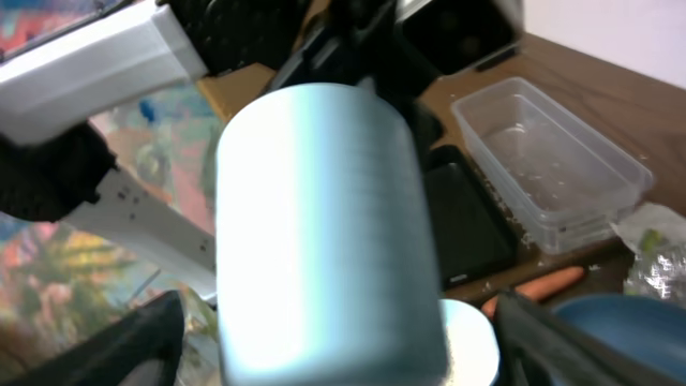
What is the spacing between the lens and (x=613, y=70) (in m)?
0.675

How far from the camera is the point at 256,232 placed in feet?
0.274

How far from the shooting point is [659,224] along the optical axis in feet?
1.279

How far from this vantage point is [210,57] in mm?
225

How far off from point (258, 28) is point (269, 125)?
144mm

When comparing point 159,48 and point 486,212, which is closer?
point 159,48

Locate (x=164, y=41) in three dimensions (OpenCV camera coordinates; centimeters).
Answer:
(-11.0, -9.4, 21.7)

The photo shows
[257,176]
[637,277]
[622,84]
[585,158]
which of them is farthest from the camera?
[622,84]

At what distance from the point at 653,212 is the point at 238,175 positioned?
0.501 meters

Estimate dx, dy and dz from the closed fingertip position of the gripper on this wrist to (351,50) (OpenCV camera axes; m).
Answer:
(0.005, -0.100, 0.066)

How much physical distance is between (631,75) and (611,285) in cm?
45.8

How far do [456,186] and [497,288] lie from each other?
0.215 m

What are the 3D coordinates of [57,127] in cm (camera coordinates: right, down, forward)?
(-21.8, -4.9, 26.6)

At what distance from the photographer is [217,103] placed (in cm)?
88.5

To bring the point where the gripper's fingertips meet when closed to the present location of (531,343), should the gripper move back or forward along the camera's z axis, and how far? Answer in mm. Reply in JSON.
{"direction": "back", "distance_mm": 24}

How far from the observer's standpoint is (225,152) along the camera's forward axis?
0.103m

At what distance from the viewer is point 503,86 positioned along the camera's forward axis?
2.066ft

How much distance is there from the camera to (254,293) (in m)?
0.077

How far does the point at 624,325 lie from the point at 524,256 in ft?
0.451

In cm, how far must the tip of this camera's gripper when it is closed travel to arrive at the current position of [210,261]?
36.1

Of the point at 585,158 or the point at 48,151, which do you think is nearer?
the point at 48,151

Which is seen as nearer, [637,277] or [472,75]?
[637,277]

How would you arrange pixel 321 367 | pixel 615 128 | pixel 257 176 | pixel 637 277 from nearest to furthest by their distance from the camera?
1. pixel 321 367
2. pixel 257 176
3. pixel 637 277
4. pixel 615 128

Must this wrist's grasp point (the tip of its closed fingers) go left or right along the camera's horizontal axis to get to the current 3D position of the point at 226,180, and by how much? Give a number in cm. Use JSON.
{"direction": "left", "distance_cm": 3.2}

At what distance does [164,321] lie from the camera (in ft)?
0.247

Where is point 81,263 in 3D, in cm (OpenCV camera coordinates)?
(-86.8, 24.3, 116.1)

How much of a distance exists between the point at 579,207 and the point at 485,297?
15.44 inches
